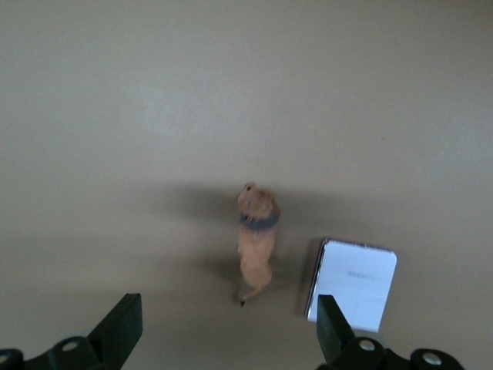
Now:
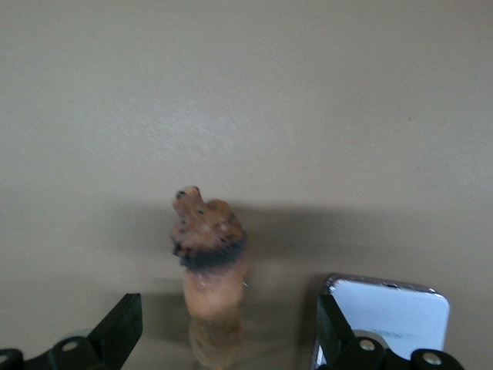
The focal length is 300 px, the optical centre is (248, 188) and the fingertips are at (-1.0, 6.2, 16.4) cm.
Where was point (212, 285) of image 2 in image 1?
[259, 240]
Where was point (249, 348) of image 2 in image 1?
[270, 283]
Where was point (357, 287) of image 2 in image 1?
[341, 246]
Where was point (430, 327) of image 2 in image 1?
[384, 271]
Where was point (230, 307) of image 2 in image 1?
[267, 253]
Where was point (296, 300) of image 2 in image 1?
[301, 253]
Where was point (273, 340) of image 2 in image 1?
[285, 278]
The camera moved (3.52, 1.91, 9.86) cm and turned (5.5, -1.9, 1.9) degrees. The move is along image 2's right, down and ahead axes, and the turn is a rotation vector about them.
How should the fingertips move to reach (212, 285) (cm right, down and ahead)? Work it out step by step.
Same point in image 1: (259, 240)
Lens distortion: small
Corrected for the turn = (259, 240) rotated by (-5.5, 1.9, -1.9) degrees = (272, 270)
Parallax in x = 272 − 212 = 60 px
Pixels from centre = 272 − 248 = 24 px
Depth = (focal length × move right − pixels from centre × move ahead) / parallax = (300 × 3.52 − 24 × 9.86) / 60 = (1056 − 236.64) / 60 = 819.36 / 60 = 13.7 cm
Right of the camera = (x − centre x) × depth / focal length = (212 − 248) × 13.7 / 300 = -1.6 cm
Down from the camera = (y − centre y) × depth / focal length = (285 − 188) × 13.7 / 300 = 4.4 cm
From the fingertips = (right, down, depth) − fingertips = (-1.6, 4.4, 13.7) − (-1.0, 6.2, 16.4) = (-0.6, -1.8, -2.7) cm
Between the fingers? no
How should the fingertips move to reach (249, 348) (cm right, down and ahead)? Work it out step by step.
Same point in image 1: (270, 283)
Lens distortion: small
Corrected for the turn = (270, 283) rotated by (-5.5, 1.9, -1.9) degrees = (285, 315)
Parallax in x = 285 − 249 = 36 px
Pixels from centre = 285 − 248 = 37 px
Depth = (focal length × move right − pixels from centre × move ahead) / parallax = (300 × 3.52 − 37 × 9.86) / 36 = (1056 − 364.82) / 36 = 691.18 / 36 = 19.2 cm
Right of the camera = (x − centre x) × depth / focal length = (249 − 248) × 19.2 / 300 = 0.1 cm
Down from the camera = (y − centre y) × depth / focal length = (348 − 188) × 19.2 / 300 = 10.2 cm
From the fingertips = (right, down, depth) − fingertips = (0.1, 10.2, 19.2) − (-1.0, 6.2, 16.4) = (1.1, 4.0, 2.8) cm
Between the fingers? no
